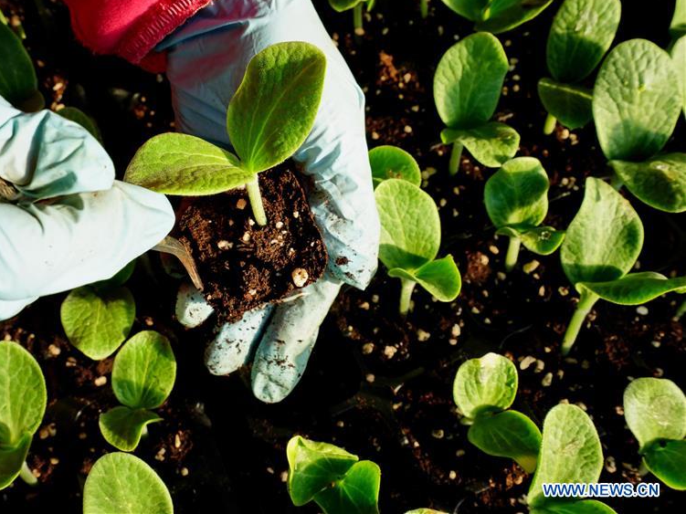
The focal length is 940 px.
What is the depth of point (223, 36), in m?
0.42
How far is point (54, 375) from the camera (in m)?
0.46
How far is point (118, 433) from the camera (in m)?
0.41
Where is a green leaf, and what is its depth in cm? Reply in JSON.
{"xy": [276, 104], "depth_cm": 34.2}
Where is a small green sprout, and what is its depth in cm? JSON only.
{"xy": [248, 128], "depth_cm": 35.1}
